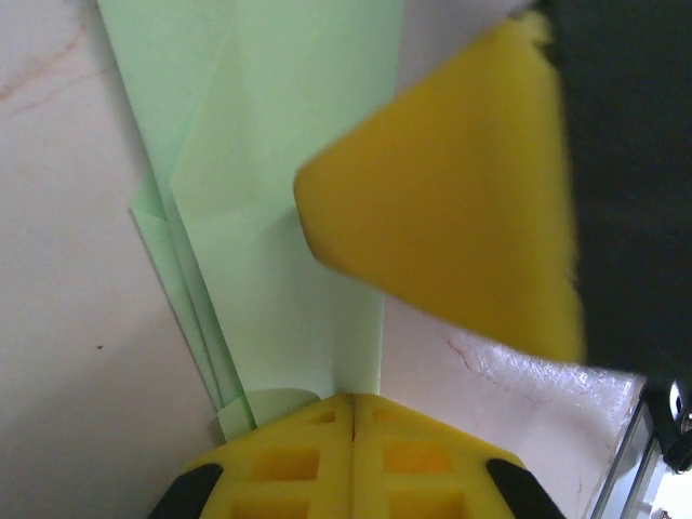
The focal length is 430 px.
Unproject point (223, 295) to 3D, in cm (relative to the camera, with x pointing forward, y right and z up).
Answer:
(7.8, -2.2, -0.7)

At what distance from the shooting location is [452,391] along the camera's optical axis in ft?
0.391

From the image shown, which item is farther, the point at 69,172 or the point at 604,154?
the point at 69,172

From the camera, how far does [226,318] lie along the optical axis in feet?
0.256

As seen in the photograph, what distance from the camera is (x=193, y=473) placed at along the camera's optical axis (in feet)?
0.203

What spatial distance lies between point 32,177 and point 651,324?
0.259 feet

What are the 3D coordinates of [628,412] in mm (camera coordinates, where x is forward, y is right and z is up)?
(203, 136, -74)

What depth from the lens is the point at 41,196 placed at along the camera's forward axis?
0.199 feet

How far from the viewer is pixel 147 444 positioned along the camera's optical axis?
71mm

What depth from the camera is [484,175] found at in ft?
0.129

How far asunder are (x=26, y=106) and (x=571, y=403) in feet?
0.612

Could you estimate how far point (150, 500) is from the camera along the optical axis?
0.072 meters

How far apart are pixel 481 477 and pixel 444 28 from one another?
10.5cm

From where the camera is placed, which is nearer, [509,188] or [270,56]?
[509,188]

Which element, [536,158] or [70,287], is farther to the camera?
[70,287]

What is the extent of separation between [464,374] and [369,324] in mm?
41

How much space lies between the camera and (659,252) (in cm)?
3.9

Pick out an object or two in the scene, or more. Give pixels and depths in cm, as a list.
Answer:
- lime-green paper (282, 162): 8.4 cm
